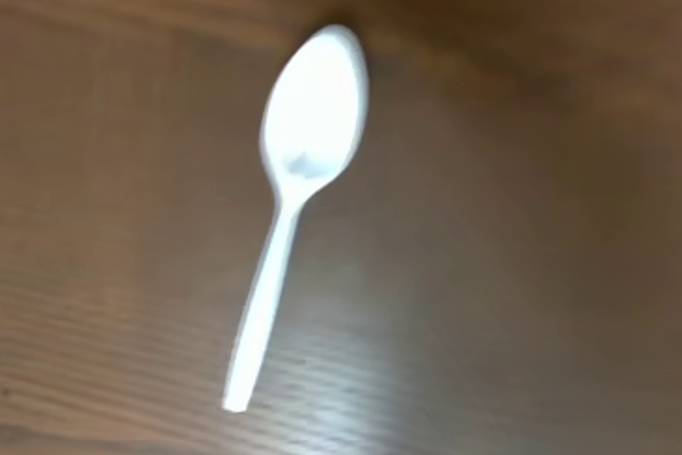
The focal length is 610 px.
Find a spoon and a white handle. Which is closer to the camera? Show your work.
Spoon: pixel (315, 110), depth ≈ 23.8 cm
White handle: pixel (274, 260), depth ≈ 26.6 cm
Compare the depths: 23.8 < 26.6
Closer to the camera: spoon
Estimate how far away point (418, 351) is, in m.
0.268
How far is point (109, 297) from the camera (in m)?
0.281
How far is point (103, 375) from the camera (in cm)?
29.0
